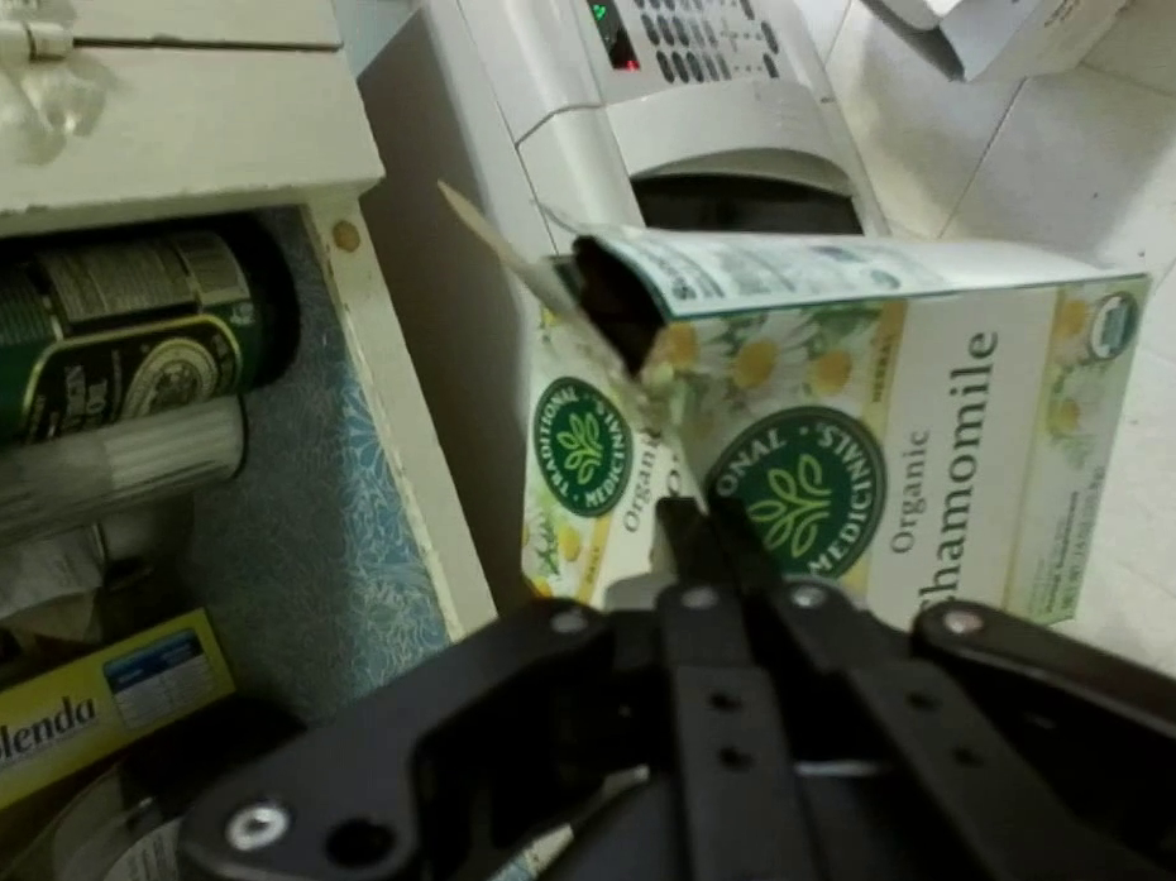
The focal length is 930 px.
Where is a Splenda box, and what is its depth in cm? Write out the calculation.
Pixel: (57, 728)
Edge pixels: (21, 683), (64, 776)
Apparent span = sqrt((64 - 21)^2 + (776 - 683)^2) = 102 px
True span: about 4.8 cm
Depth = focal length * true span / apparent span = 930 * 4.8 / 102 = 43.8 cm
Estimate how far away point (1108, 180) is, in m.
0.475
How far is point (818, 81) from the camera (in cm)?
53.1
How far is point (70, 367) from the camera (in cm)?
29.2
